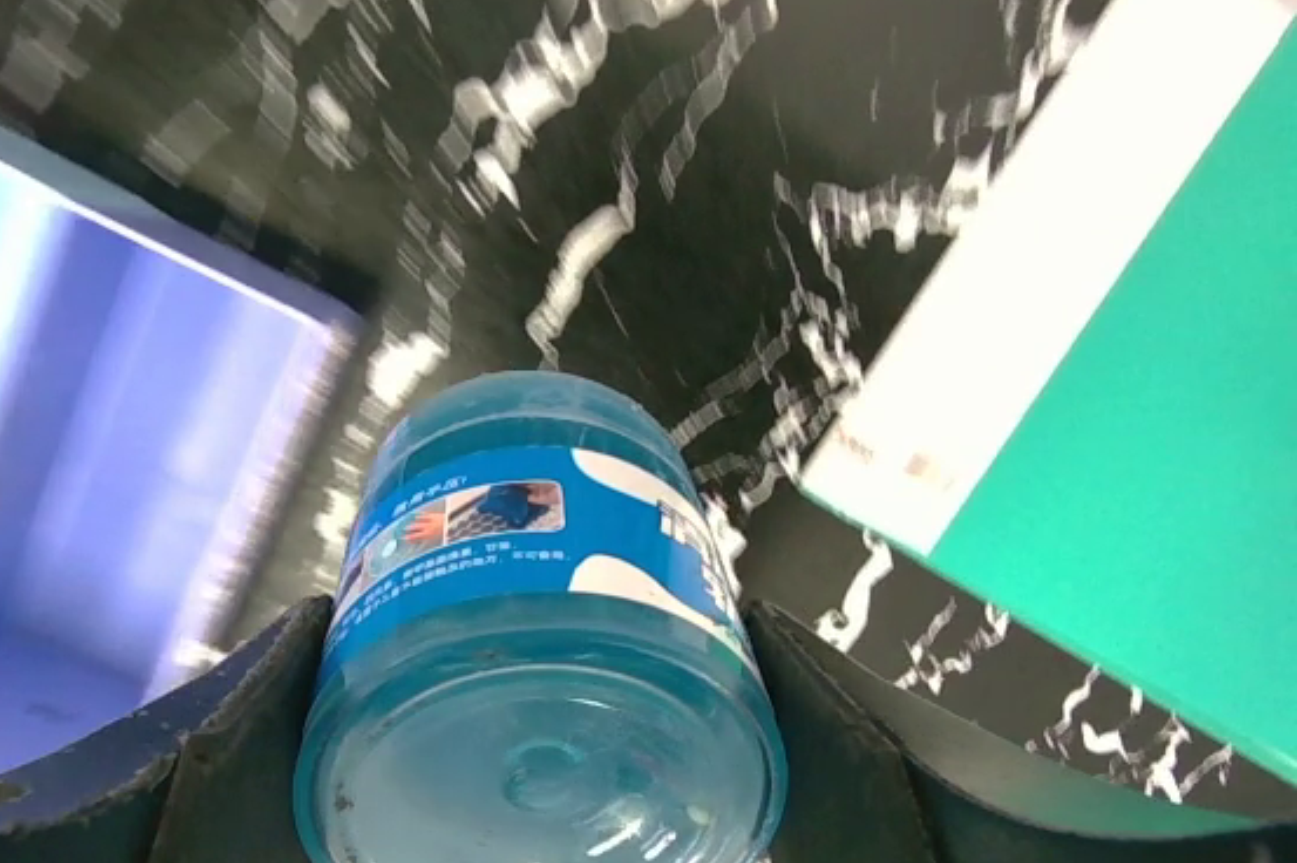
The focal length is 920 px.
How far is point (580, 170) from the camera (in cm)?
29.8
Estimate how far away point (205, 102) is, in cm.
29.6
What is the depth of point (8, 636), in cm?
31.8
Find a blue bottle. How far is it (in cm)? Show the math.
Position in the image: (542, 763)
Edge pixels: (333, 621), (772, 722)
Apparent span = sqrt((772 - 333)^2 + (722 - 621)^2) = 450 px
Physical span: about 5.7 cm
Depth = focal length * physical span / apparent span = 920 * 5.7 / 450 = 11.7 cm
